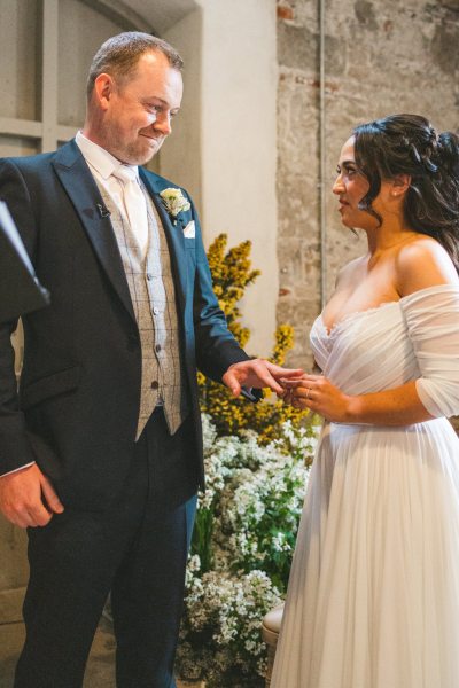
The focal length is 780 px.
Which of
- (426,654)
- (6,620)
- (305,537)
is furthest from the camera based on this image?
(6,620)

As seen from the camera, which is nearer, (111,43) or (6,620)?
(111,43)

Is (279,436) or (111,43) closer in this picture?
(111,43)

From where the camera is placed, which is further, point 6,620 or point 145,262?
point 6,620

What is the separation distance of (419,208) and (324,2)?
9.18ft

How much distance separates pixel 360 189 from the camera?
227 centimetres

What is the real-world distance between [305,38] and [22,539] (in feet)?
10.4

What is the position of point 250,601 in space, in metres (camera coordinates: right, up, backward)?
(0.08, -1.02, -3.12)

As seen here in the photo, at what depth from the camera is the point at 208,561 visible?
3.40 m

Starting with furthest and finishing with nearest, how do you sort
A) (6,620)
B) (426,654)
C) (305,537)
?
(6,620)
(305,537)
(426,654)

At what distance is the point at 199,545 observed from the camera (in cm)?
341

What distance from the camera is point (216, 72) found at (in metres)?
4.17

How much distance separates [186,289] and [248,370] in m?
0.29

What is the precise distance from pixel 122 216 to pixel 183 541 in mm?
920

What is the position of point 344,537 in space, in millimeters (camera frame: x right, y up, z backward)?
(307, -514, -2084)

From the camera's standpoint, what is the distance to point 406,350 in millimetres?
2082

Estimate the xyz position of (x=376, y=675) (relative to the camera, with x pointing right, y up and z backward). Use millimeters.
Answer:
(367, -826, -1950)

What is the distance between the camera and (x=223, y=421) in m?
3.94

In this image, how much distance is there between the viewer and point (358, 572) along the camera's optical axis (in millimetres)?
2025

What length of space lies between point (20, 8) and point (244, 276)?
6.07ft

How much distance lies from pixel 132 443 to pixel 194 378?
0.28m

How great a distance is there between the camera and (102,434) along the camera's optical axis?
2.00 metres

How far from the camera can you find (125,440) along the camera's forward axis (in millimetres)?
2023
